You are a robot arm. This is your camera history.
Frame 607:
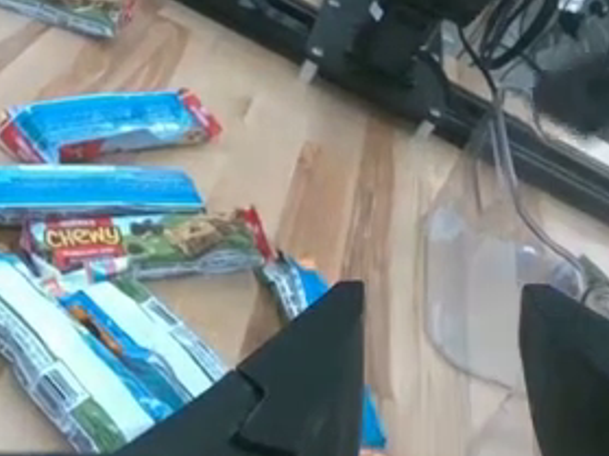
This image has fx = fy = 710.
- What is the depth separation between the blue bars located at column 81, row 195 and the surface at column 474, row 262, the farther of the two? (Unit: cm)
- Approximately 13.7 cm.
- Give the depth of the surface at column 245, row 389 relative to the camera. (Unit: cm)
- Approximately 7.2 cm.
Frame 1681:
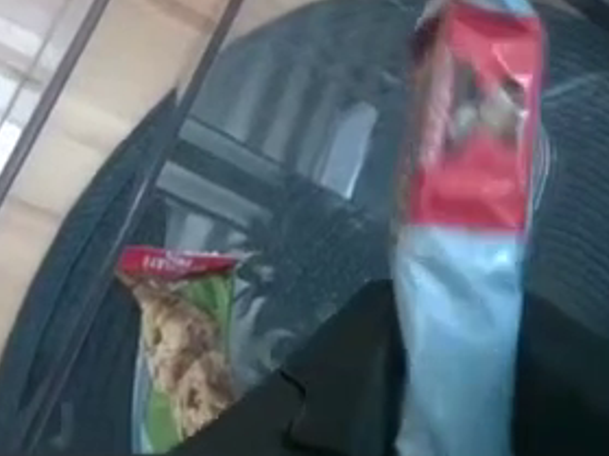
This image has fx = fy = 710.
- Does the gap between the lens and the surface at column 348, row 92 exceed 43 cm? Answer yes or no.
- No.
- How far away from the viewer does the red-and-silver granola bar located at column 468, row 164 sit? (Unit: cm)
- Approximately 8.3 cm.
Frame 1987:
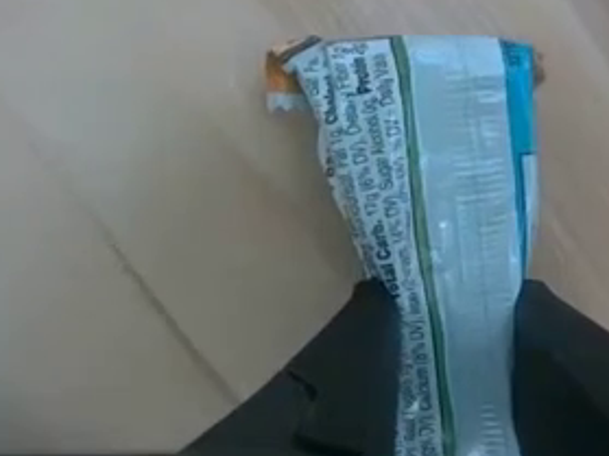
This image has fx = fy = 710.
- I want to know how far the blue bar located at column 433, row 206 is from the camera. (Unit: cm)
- Approximately 9.6 cm.
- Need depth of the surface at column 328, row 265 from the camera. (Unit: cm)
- Approximately 12.2 cm.
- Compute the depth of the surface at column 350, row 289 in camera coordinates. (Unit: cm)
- Approximately 12.2 cm.
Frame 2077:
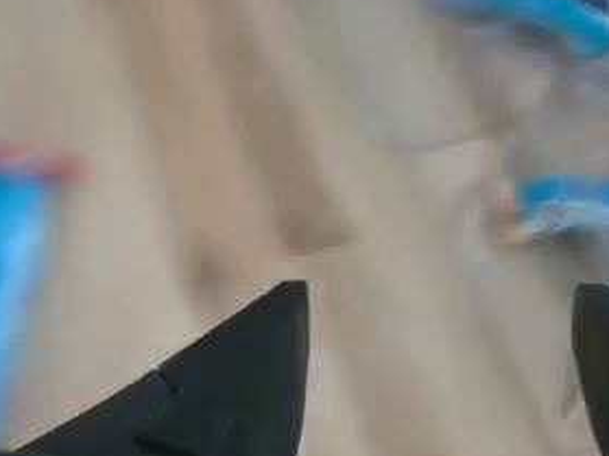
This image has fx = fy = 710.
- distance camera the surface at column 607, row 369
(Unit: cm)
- Approximately 9.1 cm.
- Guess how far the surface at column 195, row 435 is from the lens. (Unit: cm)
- Approximately 6.4 cm.
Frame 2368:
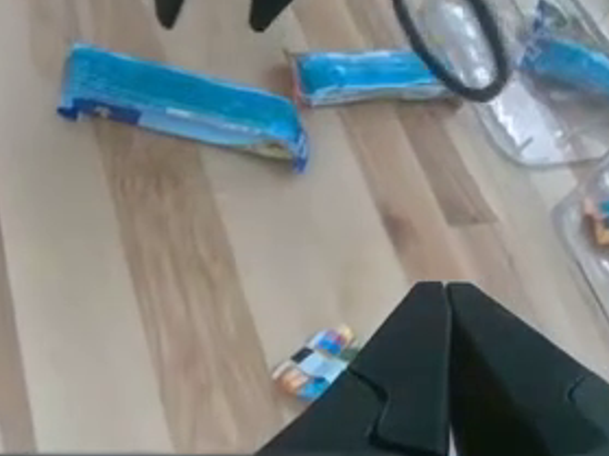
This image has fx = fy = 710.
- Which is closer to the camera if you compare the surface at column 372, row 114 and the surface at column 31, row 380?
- The surface at column 31, row 380.
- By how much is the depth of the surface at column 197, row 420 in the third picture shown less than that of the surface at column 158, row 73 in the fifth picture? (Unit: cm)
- 21.2 cm.
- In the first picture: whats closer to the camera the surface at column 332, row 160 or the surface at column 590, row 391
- The surface at column 590, row 391.
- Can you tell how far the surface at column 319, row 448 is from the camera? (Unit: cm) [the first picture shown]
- Approximately 6.9 cm.
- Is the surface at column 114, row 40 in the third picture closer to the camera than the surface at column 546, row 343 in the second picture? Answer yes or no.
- No.
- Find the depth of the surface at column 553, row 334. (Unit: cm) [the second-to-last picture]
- Approximately 34.0 cm.
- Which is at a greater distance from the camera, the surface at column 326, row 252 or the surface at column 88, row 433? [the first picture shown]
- The surface at column 326, row 252.
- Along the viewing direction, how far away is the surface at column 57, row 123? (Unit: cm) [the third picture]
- Approximately 11.9 cm.
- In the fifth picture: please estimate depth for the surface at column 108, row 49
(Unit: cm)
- Approximately 35.3 cm.
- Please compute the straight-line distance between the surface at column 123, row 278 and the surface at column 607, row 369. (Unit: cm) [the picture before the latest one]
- Approximately 22.6 cm.
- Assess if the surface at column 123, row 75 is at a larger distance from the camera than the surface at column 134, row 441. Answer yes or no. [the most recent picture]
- Yes.
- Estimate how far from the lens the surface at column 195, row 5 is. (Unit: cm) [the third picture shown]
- Approximately 11.9 cm.
